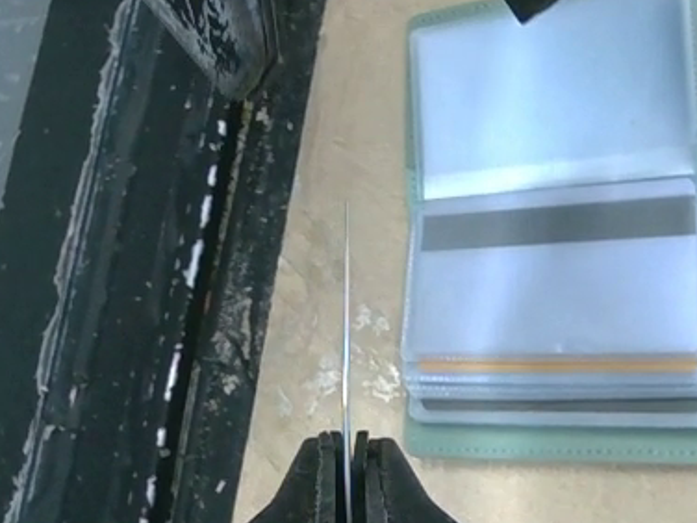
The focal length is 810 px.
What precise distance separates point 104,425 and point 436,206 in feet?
0.536

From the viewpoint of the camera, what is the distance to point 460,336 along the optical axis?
0.254 metres

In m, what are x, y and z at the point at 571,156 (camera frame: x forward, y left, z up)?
(0.259, -0.072, 0.034)

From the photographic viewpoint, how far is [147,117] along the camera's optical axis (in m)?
0.350

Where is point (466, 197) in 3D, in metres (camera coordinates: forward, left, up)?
(0.269, -0.039, 0.021)

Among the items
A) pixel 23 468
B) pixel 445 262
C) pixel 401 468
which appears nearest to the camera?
pixel 401 468

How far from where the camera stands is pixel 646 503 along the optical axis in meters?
0.241

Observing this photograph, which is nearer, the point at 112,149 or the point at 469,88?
the point at 469,88

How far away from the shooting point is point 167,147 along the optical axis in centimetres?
34.2

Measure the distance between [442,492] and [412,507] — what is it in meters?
0.175

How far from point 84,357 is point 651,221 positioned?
22.9 cm

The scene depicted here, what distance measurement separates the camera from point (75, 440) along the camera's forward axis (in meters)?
0.330

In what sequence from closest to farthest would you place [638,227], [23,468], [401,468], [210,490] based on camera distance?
1. [401,468]
2. [638,227]
3. [210,490]
4. [23,468]

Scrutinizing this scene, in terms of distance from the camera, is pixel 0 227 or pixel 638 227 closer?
pixel 638 227

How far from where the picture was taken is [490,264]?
258 mm

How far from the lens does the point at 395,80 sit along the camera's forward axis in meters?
0.307

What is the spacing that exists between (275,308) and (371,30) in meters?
0.115

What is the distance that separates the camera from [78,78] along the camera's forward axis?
0.367m

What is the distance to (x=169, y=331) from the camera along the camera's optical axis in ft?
1.061

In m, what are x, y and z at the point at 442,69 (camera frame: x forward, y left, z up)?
(0.280, -0.033, 0.066)

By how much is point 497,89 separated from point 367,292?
0.084m

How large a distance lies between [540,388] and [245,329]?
123mm
